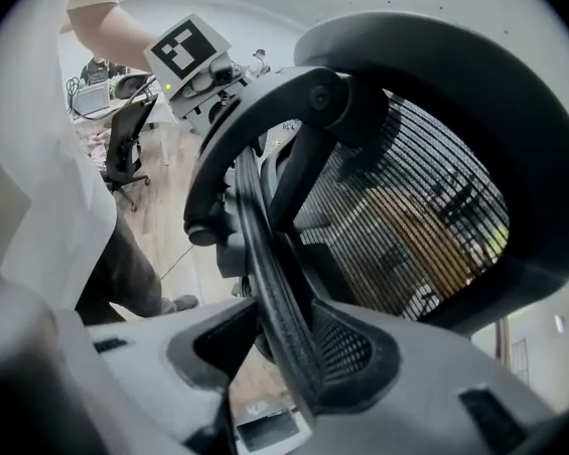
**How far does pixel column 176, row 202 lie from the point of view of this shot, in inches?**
It's about 47.1 in away.

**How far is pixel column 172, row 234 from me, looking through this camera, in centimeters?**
Depth: 102.0 cm.

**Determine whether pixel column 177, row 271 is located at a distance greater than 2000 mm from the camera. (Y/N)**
N

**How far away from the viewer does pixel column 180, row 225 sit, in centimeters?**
It's 108.3 cm away.

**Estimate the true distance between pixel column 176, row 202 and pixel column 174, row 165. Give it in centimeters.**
It's about 63.6 cm.

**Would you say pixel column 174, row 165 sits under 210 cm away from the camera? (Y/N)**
Y

